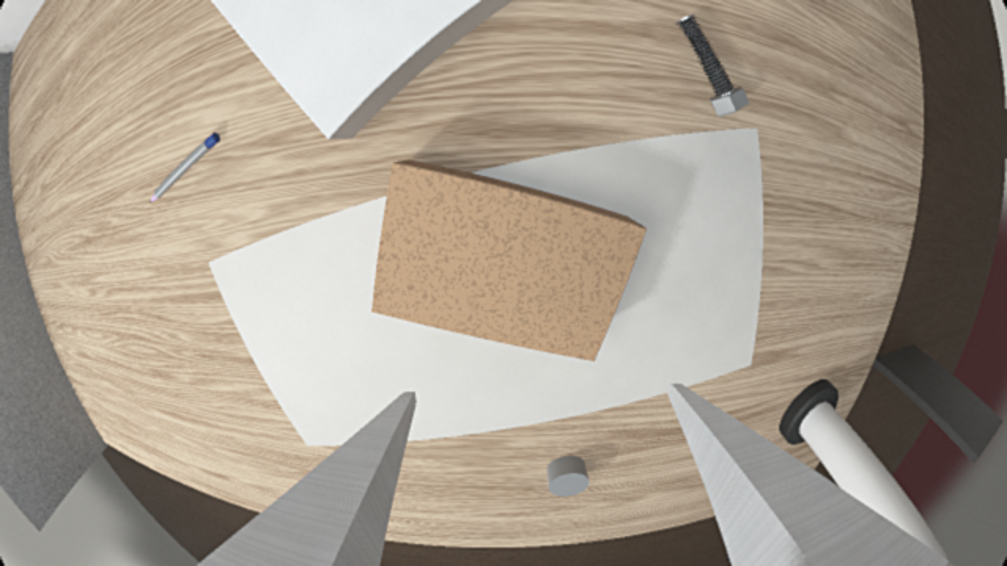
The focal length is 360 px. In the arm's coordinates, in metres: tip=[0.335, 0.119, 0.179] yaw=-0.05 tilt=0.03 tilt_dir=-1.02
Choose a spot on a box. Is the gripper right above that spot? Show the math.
Box: at (501, 260)
Where the gripper would land: (525, 270)
Gap right in the picture ≈ -0.013 m
Gap up in the picture ≈ 0.006 m
Picture right, in the arm's axes = (cos(yaw), sin(yaw)) = (cos(-0.05), sin(-0.05)) = (0.999, -0.050)
Picture up, in the arm's axes = (-sin(yaw), cos(yaw)) = (0.050, 0.999)
Move = gap right × picture right + gap up × picture up = -0.013 × (0.999, -0.050) + 0.006 × (0.050, 0.999) = (-0.013, 0.007) m
Goal = tip + move = (0.335, 0.119) + (-0.013, 0.007) = (0.322, 0.126) m
Length of the move = √((-0.013)² + 0.007²) = 0.015 m
Lined up (within 0.02 m)? 0.015 < 0.02, so yes
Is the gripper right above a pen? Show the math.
Pen: at (186, 164)
Where the gripper would land: (525, 270)
Gap right in the picture ≈ -0.267 m
Gap up in the picture ≈ 0.089 m
Picture right, in the arm's axes = (cos(yaw), sin(yaw)) = (cos(-0.05), sin(-0.05)) = (0.999, -0.050)
Picture up, in the arm's axes = (-sin(yaw), cos(yaw)) = (0.050, 0.999)
Move = gap right × picture right + gap up × picture up = -0.267 × (0.999, -0.050) + 0.089 × (0.050, 0.999) = (-0.262, 0.102) m
Goal = tip + move = (0.335, 0.119) + (-0.262, 0.102) = (0.073, 0.221) m
Length of the move = √((-0.262)² + 0.102²) = 0.281 m
Lined up (within 0.02 m)? 0.281 ≥ 0.02, so no
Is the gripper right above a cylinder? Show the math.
Cylinder: at (567, 475)
Where the gripper would land: (525, 270)
Gap right in the picture ≈ 0.043 m
Gap up in the picture ≈ -0.205 m
Picture right, in the arm's axes = (cos(yaw), sin(yaw)) = (cos(-0.05), sin(-0.05)) = (0.999, -0.050)
Picture up, in the arm's axes = (-sin(yaw), cos(yaw)) = (0.050, 0.999)
Move = gap right × picture right + gap up × picture up = 0.043 × (0.999, -0.050) + (-0.205) × (0.050, 0.999) = (0.033, -0.207) m
Goal = tip + move = (0.335, 0.119) + (0.033, -0.207) = (0.368, -0.088) m
Length of the move = √(0.033² + (-0.207)²) = 0.210 m
Lined up (within 0.02 m)? 0.210 ≥ 0.02, so no
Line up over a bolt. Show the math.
Bolt: at (713, 69)
Where the gripper would land: (525, 270)
Gap right in the picture ≈ 0.125 m
Gap up in the picture ≈ 0.128 m
Picture right, in the arm's axes = (cos(yaw), sin(yaw)) = (cos(-0.05), sin(-0.05)) = (0.999, -0.050)
Picture up, in the arm's axes = (-sin(yaw), cos(yaw)) = (0.050, 0.999)
Move = gap right × picture right + gap up × picture up = 0.125 × (0.999, -0.050) + 0.128 × (0.050, 0.999) = (0.131, 0.122) m
Goal = tip + move = (0.335, 0.119) + (0.131, 0.122) = (0.466, 0.241) m
Length of the move = √(0.131² + 0.122²) = 0.179 m
Lined up before the move (within 0.02 m)? 0.179 ≥ 0.02, so no
